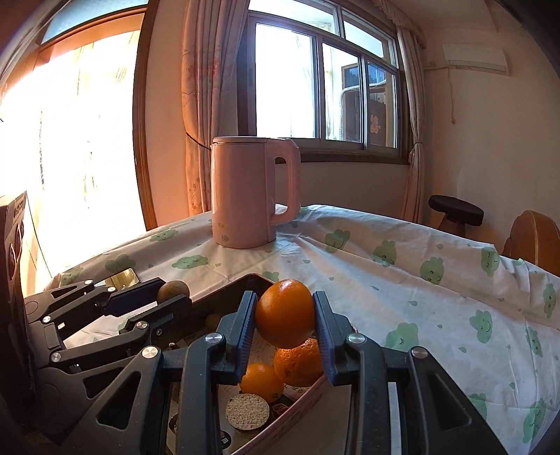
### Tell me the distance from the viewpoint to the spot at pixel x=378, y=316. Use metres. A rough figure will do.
0.24 metres

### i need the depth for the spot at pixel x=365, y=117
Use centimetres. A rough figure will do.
150 centimetres

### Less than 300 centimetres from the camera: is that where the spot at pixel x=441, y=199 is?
Yes

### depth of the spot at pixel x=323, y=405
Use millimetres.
144 millimetres

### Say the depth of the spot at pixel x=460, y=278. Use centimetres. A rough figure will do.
26 centimetres

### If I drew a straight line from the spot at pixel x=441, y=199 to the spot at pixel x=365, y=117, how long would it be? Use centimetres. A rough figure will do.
105 centimetres

